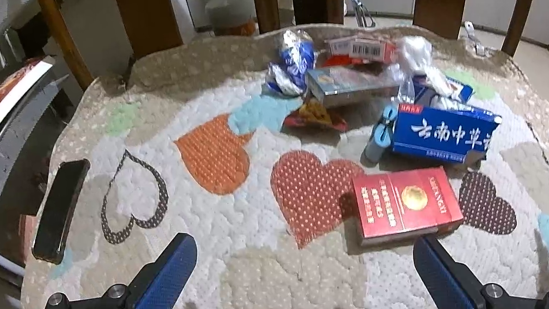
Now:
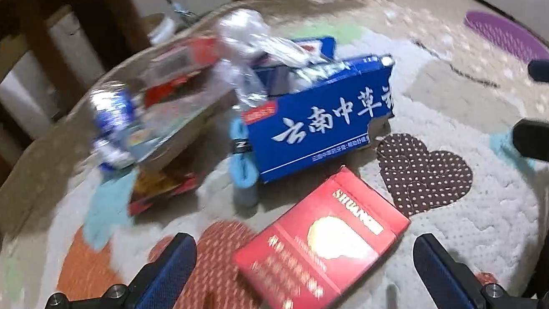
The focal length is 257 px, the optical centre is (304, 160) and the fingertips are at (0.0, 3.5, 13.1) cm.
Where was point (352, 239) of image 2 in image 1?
[426, 207]
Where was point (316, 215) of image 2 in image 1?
[412, 183]
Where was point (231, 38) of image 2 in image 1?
[408, 53]
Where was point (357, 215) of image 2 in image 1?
[436, 196]
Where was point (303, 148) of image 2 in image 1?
[425, 143]
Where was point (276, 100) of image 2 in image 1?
[422, 106]
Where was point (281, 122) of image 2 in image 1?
[420, 120]
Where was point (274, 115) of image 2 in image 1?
[418, 113]
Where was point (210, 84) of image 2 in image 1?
[382, 74]
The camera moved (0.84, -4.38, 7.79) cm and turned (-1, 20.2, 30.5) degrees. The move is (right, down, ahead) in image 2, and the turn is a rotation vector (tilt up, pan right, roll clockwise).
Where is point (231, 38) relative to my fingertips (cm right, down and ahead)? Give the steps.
Same point in image 1: (408, 53)
Lens distortion: too large to triangulate
Depth ~ 18.7 cm
Right of the camera ~ -6.0 cm
Down from the camera ~ -10.0 cm
Offset = (right, down, depth) - fingertips = (-6.0, -10.0, 18.7) - (0.0, 3.5, 13.1) = (-6.0, -13.5, 5.6) cm
Between the fingers? no
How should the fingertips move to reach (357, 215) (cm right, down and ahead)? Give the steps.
Same point in image 1: (436, 196)
Lens distortion: too large to triangulate
Depth ~ 13.5 cm
Right of the camera = (x - centre x) * depth / focal length = (357 - 304) * 13.5 / 257 = 2.8 cm
Down from the camera = (y - centre y) * depth / focal length = (215 - 160) * 13.5 / 257 = 2.9 cm
Offset = (right, down, depth) - fingertips = (2.8, 2.9, 13.5) - (0.0, 3.5, 13.1) = (2.8, -0.6, 0.4) cm
Between the fingers? maybe
